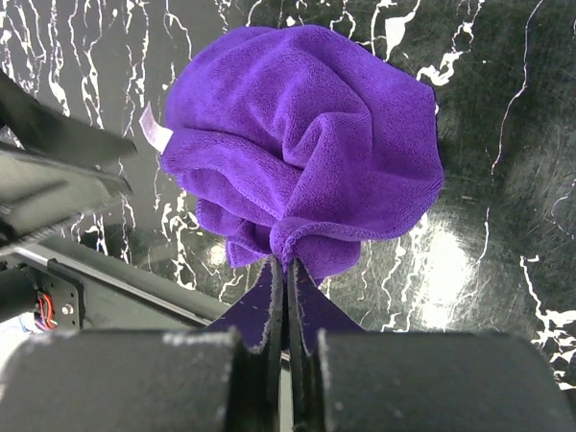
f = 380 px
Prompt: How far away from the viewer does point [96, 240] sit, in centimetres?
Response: about 44.2 cm

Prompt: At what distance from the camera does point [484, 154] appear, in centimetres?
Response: about 24.5 cm

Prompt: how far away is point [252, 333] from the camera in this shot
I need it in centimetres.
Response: about 7.6 cm

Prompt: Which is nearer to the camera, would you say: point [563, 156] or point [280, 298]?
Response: point [280, 298]

